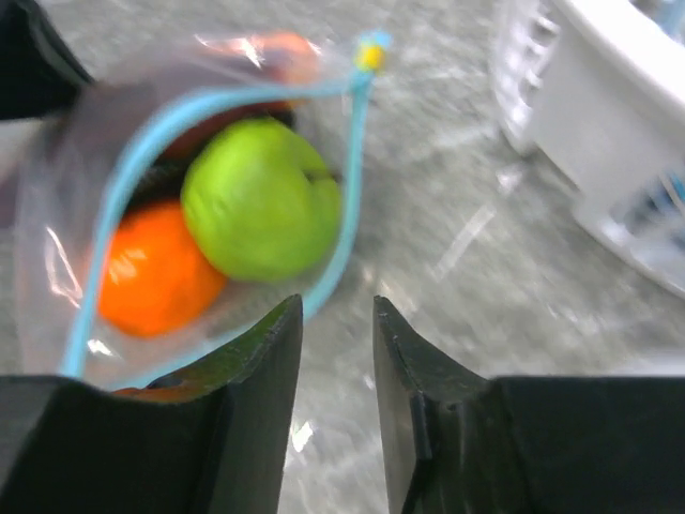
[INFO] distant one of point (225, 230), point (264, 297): point (264, 297)
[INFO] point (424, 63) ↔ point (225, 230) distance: 0.206 meters
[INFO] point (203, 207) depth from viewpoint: 0.202 meters
